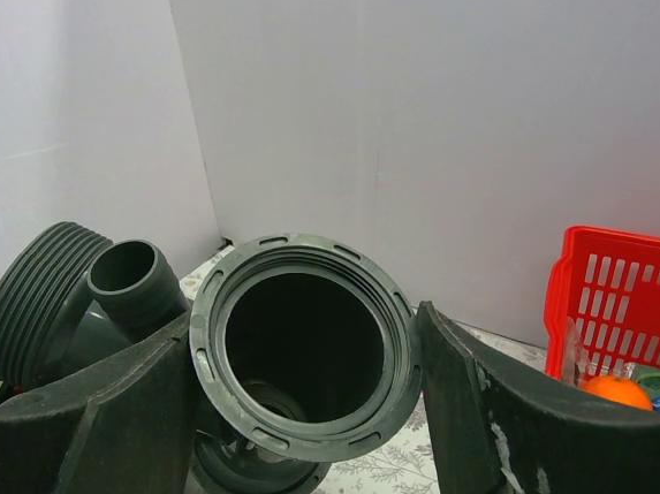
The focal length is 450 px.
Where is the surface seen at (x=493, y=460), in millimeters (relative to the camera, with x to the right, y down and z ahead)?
(29, 38, 80)

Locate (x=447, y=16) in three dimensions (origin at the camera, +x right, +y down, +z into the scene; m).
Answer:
(0.154, -0.303, 0.603)

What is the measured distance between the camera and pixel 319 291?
0.492ft

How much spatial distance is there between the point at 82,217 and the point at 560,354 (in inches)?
29.80

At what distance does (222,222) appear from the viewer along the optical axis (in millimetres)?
1057

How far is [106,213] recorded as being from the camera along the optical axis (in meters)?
0.819

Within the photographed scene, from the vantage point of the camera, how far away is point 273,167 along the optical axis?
890 mm

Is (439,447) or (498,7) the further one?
(498,7)

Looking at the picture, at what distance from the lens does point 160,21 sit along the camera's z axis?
0.817m

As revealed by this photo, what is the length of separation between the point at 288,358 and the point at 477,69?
1.846ft

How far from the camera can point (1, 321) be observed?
0.440 feet

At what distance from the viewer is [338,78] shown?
72.8 cm

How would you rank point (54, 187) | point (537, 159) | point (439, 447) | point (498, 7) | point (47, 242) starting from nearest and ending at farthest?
point (439, 447) < point (47, 242) < point (498, 7) < point (537, 159) < point (54, 187)

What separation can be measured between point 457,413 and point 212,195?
3.245 ft

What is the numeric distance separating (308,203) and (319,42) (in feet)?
0.960

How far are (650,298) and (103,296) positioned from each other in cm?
65.3

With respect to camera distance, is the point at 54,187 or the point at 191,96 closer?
the point at 54,187

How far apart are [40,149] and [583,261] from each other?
2.652ft

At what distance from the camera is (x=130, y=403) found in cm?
8.0

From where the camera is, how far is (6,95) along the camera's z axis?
63.7cm

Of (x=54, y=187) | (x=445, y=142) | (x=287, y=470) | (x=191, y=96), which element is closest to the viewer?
(x=287, y=470)

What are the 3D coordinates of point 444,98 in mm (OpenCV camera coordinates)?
(162, -212, 654)

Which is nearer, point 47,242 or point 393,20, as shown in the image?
point 47,242
